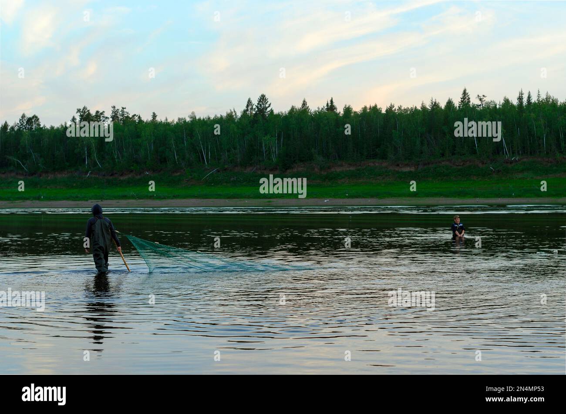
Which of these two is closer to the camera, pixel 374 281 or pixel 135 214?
pixel 374 281

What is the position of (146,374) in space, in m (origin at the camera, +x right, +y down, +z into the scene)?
(-2.00, 2.46, 9.54)

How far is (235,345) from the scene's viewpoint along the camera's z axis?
1127 cm

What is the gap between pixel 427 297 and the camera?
16.2 m

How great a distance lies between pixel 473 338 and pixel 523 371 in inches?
84.7

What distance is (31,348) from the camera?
36.6 feet

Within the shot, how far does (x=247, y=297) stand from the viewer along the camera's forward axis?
16453 mm

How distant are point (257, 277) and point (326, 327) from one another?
7.76 metres

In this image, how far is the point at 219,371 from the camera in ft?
31.8

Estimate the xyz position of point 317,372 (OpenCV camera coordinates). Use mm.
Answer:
(508, 2457, 9648)

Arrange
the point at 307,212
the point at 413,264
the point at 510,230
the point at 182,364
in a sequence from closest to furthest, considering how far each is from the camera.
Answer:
1. the point at 182,364
2. the point at 413,264
3. the point at 510,230
4. the point at 307,212

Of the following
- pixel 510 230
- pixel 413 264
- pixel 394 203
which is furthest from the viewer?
pixel 394 203

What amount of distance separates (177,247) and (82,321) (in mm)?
17872

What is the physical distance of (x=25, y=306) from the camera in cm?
1540

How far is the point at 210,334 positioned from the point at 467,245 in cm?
2015

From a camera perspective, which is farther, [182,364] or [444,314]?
[444,314]

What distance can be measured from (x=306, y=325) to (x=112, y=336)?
374 centimetres

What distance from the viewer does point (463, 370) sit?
9.58 m

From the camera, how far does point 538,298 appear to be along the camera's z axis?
1576 cm

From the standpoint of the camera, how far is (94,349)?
11016 millimetres

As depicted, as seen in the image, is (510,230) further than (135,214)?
No

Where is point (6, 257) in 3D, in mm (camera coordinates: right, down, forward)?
(-11420, 2066, 26812)

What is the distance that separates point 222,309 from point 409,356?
18.0ft
